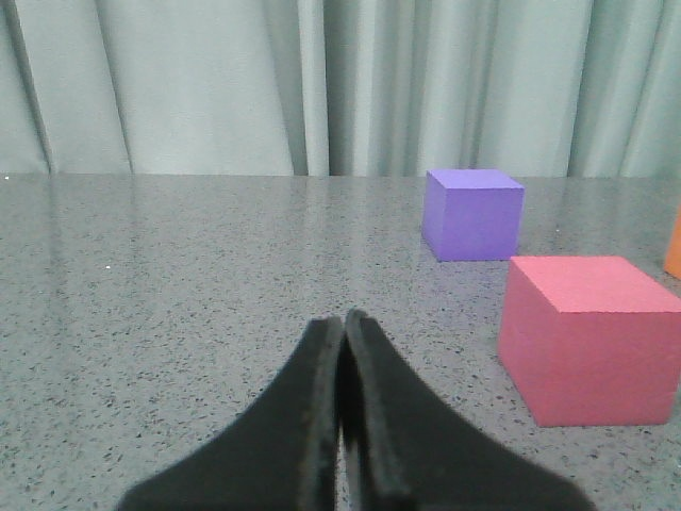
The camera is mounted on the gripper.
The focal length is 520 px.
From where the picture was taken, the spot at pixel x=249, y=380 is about 0.26 meters away.
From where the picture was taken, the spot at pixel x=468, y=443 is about 0.07 meters away.
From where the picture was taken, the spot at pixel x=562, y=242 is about 0.45 meters away.
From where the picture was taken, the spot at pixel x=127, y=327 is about 0.31 meters away.
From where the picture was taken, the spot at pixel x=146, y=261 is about 0.40 meters away.
